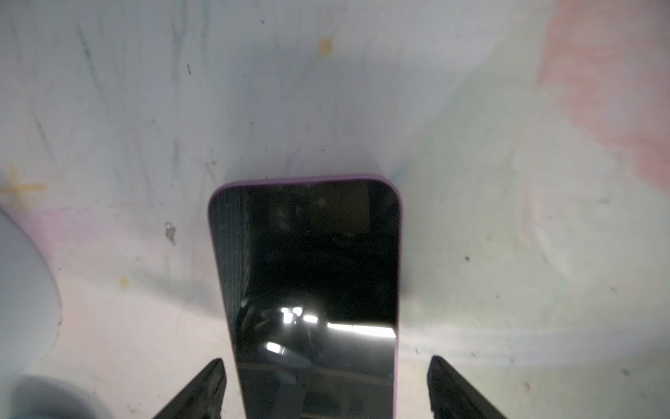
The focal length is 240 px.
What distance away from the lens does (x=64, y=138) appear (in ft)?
0.305

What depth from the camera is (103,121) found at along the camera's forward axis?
0.092m

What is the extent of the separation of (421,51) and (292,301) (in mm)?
97

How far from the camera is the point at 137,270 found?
4.04 inches

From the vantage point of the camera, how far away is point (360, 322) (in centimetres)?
9.6

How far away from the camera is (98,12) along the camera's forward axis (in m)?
0.086

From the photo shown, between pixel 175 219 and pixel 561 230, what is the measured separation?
0.157 m

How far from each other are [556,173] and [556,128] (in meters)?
0.015

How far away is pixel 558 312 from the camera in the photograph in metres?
0.104

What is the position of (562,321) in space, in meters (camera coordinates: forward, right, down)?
(0.105, 0.099, 0.045)

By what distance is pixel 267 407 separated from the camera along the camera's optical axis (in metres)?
0.107

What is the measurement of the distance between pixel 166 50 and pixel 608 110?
156 mm

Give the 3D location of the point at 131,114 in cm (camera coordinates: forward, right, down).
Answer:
(9.2, -7.8, -3.4)

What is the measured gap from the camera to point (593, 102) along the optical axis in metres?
0.090

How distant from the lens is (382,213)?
87mm

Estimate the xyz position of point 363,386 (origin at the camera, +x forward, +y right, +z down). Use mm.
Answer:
(104, 13, 76)

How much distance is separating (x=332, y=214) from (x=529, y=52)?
0.083 metres

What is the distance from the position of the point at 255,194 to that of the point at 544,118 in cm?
10.6
